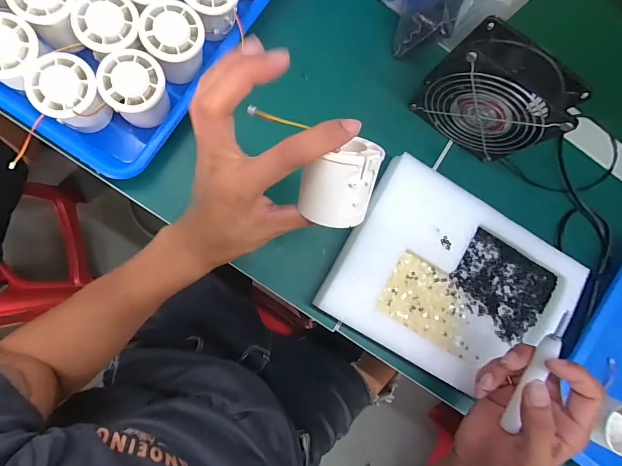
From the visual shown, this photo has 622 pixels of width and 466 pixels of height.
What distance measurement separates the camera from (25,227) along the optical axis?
1.01 metres

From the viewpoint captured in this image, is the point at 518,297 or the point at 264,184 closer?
the point at 264,184

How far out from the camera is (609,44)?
0.71 meters

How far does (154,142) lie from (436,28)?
308 millimetres

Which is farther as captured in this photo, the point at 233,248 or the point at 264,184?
the point at 233,248

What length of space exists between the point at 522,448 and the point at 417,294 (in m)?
0.15

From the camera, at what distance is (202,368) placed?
46.7cm

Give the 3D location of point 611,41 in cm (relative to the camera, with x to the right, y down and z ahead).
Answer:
(55.8, -35.6, 70.9)

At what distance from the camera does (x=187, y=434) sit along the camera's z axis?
0.32 m

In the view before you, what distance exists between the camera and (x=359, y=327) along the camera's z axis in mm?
367

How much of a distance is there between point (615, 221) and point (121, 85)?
0.66m

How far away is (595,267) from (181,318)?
549 millimetres

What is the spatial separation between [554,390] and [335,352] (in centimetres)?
32.1

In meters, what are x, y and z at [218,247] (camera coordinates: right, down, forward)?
(-0.072, 0.011, 0.278)

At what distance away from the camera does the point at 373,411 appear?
1218mm

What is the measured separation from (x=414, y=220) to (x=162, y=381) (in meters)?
0.35

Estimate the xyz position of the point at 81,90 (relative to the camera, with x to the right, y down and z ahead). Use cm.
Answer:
(-20.1, -12.5, 30.7)

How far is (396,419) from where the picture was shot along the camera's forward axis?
119.9 cm

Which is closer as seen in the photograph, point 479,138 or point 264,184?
point 264,184

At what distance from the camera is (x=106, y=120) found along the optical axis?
354 mm

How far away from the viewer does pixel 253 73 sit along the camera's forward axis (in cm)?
21.0

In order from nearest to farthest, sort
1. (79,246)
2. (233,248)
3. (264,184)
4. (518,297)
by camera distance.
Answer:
(264,184), (233,248), (518,297), (79,246)

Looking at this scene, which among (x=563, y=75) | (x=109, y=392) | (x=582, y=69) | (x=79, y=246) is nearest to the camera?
(x=563, y=75)
